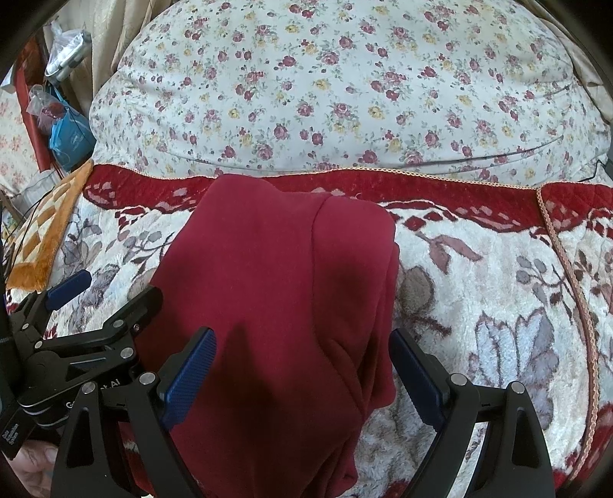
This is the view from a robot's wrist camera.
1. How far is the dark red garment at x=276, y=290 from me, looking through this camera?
14.2 centimetres.
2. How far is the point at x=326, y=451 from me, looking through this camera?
8.1 centimetres.
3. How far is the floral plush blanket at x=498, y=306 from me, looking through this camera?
16.4 centimetres.
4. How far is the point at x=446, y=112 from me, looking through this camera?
28.2 centimetres.
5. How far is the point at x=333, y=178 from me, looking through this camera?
36.5 centimetres.
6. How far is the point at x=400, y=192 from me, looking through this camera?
32.7 centimetres.
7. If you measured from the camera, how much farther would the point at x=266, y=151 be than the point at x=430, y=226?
14.2 centimetres.
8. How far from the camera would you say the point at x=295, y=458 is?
8.2 centimetres.
